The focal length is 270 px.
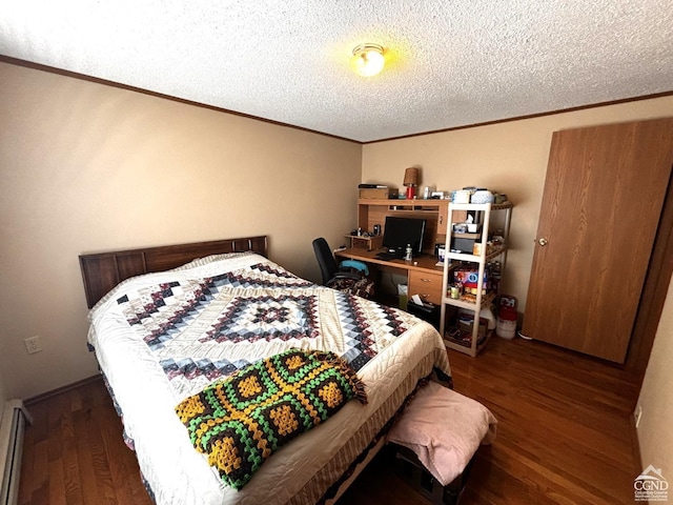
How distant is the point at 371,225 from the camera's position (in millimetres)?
3928

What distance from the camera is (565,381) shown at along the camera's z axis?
214 cm

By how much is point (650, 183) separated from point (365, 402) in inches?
104

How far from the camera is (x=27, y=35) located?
1.35 metres

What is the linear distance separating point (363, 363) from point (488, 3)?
5.34ft

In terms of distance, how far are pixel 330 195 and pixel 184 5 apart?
2.49m

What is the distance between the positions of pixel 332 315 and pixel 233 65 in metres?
1.65

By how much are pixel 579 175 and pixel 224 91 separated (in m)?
2.92

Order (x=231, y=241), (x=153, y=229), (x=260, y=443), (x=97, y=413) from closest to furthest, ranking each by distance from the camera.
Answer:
(x=260, y=443)
(x=97, y=413)
(x=153, y=229)
(x=231, y=241)

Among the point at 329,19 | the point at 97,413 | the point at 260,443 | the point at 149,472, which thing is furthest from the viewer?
the point at 97,413

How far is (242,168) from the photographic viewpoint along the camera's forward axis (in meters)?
2.66

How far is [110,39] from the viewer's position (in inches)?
54.0

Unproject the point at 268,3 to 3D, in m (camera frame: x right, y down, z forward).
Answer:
(-0.28, -1.01, 1.12)

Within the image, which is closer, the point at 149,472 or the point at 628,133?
the point at 149,472

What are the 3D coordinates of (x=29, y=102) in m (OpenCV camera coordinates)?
(-1.84, -0.90, 1.65)

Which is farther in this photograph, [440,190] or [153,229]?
[440,190]

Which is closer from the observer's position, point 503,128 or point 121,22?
point 121,22

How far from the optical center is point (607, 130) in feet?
7.02

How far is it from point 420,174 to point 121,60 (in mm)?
2907

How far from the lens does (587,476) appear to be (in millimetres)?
1428

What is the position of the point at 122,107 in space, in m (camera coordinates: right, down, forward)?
(-1.52, -1.03, 1.95)

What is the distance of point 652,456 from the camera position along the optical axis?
4.37ft

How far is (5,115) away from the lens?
5.24 ft
